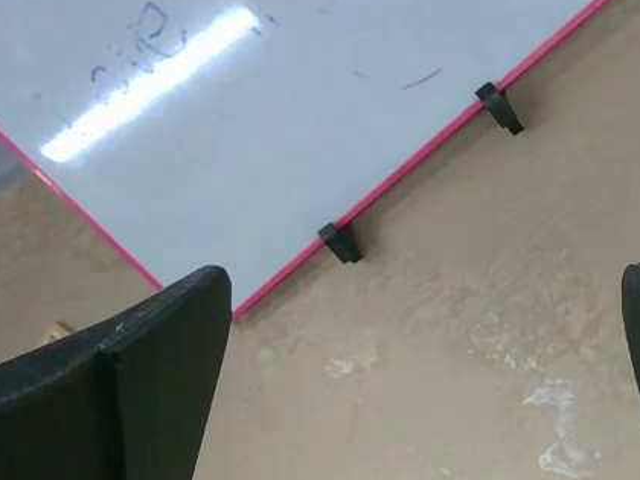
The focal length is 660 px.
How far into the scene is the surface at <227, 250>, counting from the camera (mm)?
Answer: roughly 518 mm
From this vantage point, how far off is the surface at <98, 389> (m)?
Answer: roughly 0.098 m
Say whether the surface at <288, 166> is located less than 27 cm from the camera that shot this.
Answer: nope
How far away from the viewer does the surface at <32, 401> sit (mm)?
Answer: roughly 84 mm
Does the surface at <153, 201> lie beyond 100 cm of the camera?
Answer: nope
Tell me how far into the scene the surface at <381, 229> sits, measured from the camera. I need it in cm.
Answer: roughly 49.8 cm
